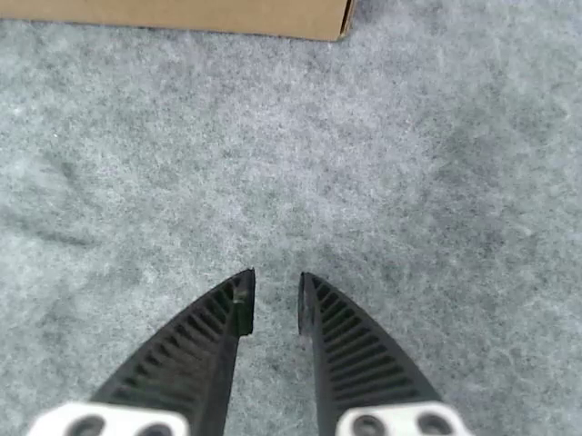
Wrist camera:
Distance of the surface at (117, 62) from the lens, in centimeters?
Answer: 16.3 cm.
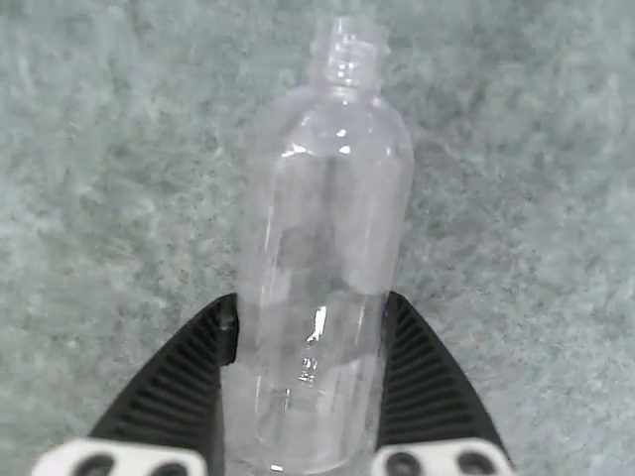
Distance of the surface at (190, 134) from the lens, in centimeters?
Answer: 13.1 cm.
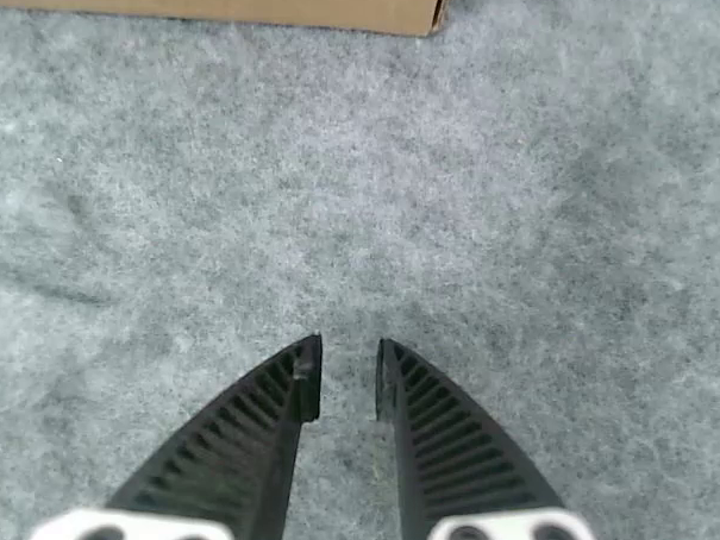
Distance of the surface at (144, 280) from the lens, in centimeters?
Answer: 15.2 cm.
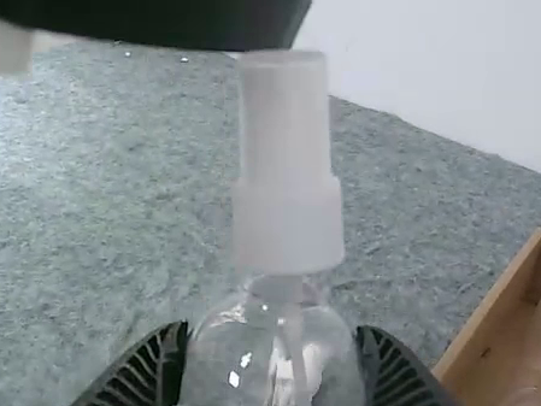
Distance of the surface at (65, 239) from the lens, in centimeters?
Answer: 34.8 cm.
